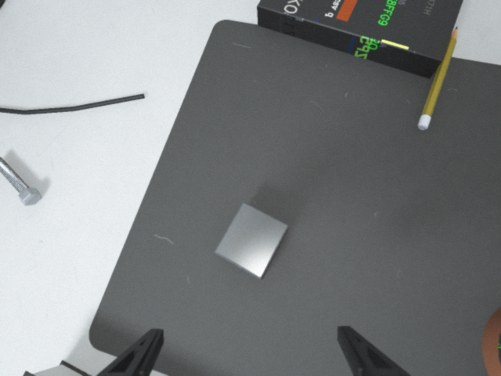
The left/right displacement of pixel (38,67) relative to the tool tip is 19.7 cm to the left.
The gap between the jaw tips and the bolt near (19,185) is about 21.3 cm.
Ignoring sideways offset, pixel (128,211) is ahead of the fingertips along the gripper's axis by 9.5 cm.
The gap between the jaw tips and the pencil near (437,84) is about 23.4 cm.
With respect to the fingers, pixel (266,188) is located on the right.
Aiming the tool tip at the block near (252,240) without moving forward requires 0.2 cm to the right and 2.9 cm up.
